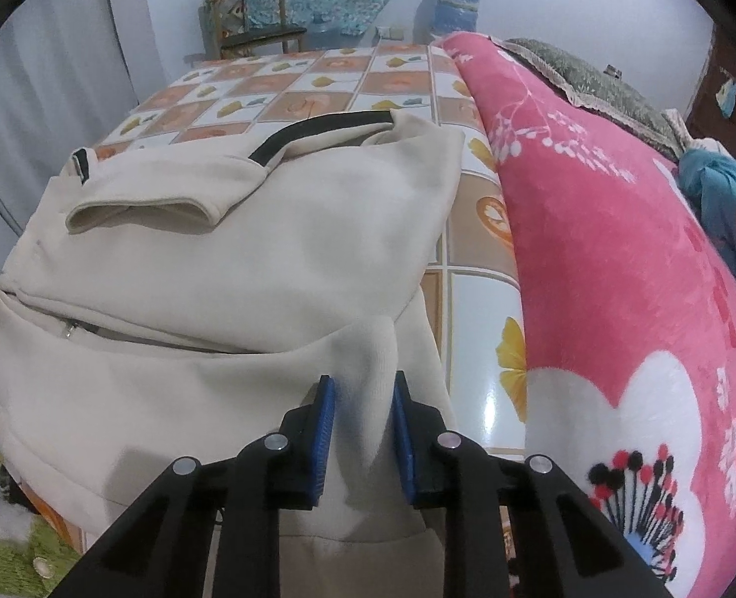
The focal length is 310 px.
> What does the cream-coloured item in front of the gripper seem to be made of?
It seems to be made of soft fabric.
> Which one's further back, the pink flowered blanket at pixel (611, 259) or the surface at (348, 147)?
surface at (348, 147)
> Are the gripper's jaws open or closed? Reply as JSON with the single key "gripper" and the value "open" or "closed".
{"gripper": "open"}
> Compare the surface at (261, 231) with the surface at (277, 304): which one is closer to the camera?
surface at (277, 304)
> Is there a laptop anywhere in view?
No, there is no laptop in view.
